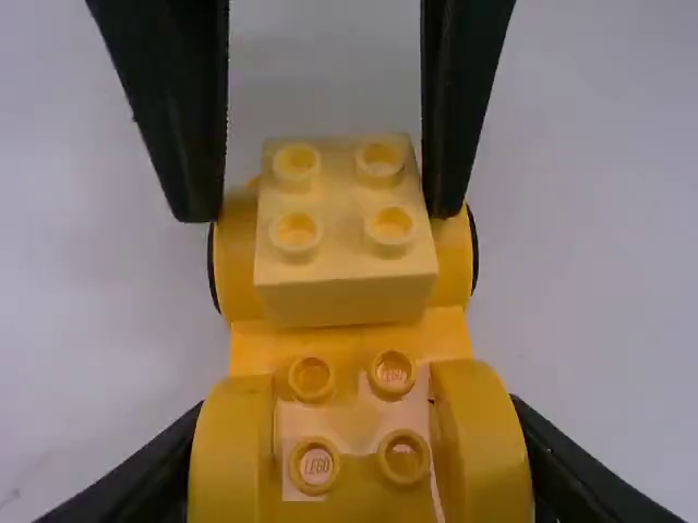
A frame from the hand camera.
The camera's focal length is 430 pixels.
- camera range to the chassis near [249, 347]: 9.1 centimetres
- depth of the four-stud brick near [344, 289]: 7.6 centimetres
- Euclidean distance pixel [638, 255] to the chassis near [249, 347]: 11.7 centimetres
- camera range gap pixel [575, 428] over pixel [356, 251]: 2.9 centimetres
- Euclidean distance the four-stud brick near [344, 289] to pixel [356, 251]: 0.7 centimetres
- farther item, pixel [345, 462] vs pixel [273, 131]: pixel [273, 131]
